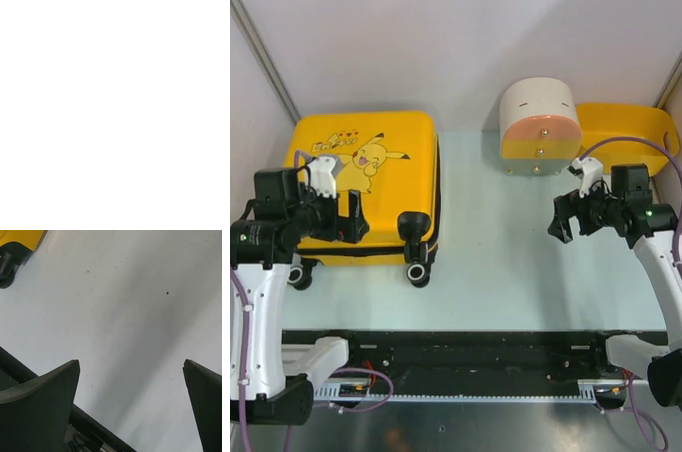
Prompt: fingertips to the suitcase wheel at (3, 271), forward component along the approach axis only? A rough figure will do.
Response: 26 centimeters

Prompt: Based on this wrist cam shot, is the suitcase wheel at (3, 271) left of where the TCP is now?
Response: yes

